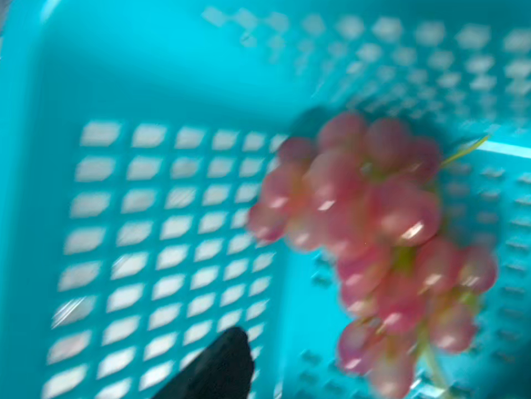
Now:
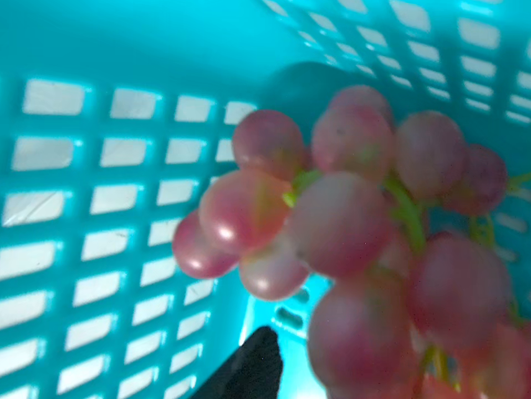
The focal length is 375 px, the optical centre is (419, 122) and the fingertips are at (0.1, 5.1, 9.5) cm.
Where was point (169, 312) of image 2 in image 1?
[244, 274]
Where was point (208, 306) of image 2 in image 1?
[270, 273]
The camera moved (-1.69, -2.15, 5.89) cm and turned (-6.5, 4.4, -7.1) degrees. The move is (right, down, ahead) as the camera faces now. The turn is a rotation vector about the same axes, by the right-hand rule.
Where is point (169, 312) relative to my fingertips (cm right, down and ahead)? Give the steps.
Same point in image 1: (244, 274)
Lens distortion: small
With the camera's turn undone = (244, 274) rotated by (6.5, -4.4, 7.1) degrees = (199, 207)
Shift in y = 207 - 312 = -105 px
Pixels from centre = 207 - 122 = 85 px
Depth = (focal length · move down - pixels from centre · move ahead) / shift = (375 · (-2.15) - 85 · 5.89) / (-105) = (-806.25 - 500.65) / (-105) = -1306.9 / (-105) = 12.4 cm
Right of the camera ≈ -8.3 cm
Down from the camera ≈ 5.9 cm
Offset = (right, down, depth) - fingertips = (-8.3, 5.9, 12.4) - (0.1, 5.1, 9.5) = (-8.4, 0.8, 2.9) cm
Would the fingertips close on that exact spot? no
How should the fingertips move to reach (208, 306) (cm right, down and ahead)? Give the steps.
Same point in image 1: (270, 273)
Lens distortion: small
With the camera's turn undone = (270, 273) rotated by (6.5, -4.4, 7.1) degrees = (227, 209)
Shift in y = 209 - 306 = -97 px
Pixels from centre = 209 - 122 = 87 px
Depth = (focal length · move down - pixels from centre · move ahead) / shift = (375 · (-2.15) - 87 · 5.89) / (-97) = (-806.25 - 512.43) / (-97) = -1318.68 / (-97) = 13.6 cm
Right of the camera ≈ -7.7 cm
Down from the camera ≈ 6.2 cm
Offset = (right, down, depth) - fingertips = (-7.7, 6.2, 13.6) - (0.1, 5.1, 9.5) = (-7.8, 1.1, 4.1) cm
Would the fingertips close on that exact spot? no
